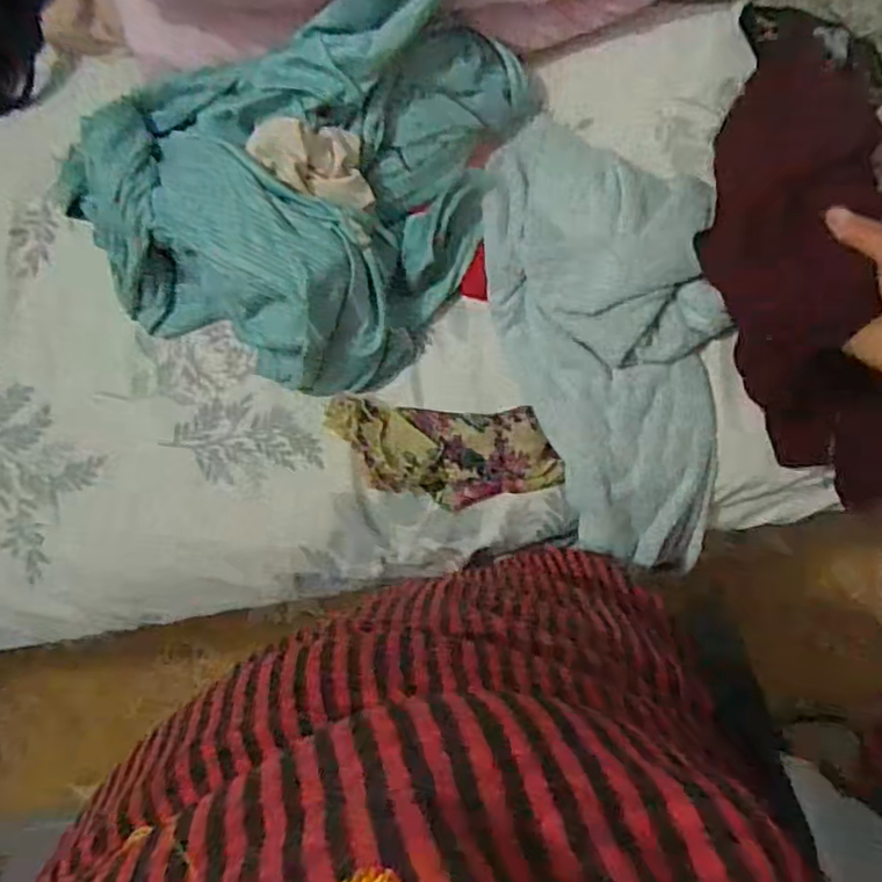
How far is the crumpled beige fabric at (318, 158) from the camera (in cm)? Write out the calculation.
Endpoints: (245, 149), (372, 191)
True span ~ 11.6 cm
Span in pixels = sqrt((372 - 245)**2 + (191 - 149)**2) = 134 px
Focal length ~ 750 px
Depth = focal length * true span / span in pixels = 750 * 11.6 / 134 = 64.9 cm
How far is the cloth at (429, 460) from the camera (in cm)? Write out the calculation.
Endpoints: (351, 449), (561, 463)
True span ~ 20.4 cm
Span in pixels = sqrt((561 - 351)**2 + (463 - 449)**2) = 210 px
Depth = focal length * true span / span in pixels = 750 * 20.4 / 210 = 72.9 cm
